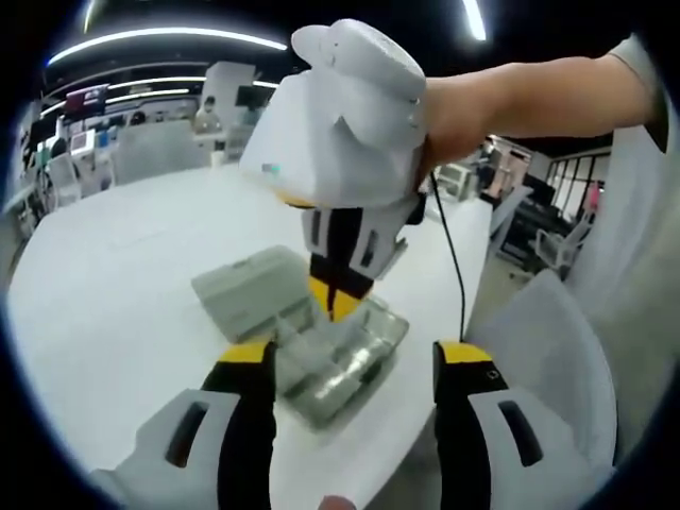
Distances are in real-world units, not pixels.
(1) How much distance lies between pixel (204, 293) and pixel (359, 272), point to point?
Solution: 0.214 metres
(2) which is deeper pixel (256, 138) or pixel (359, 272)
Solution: Pixel (359, 272)
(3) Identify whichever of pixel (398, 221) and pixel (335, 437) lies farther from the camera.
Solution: Pixel (335, 437)
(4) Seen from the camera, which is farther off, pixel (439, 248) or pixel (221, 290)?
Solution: Pixel (439, 248)
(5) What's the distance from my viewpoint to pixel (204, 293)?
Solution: 0.240 metres
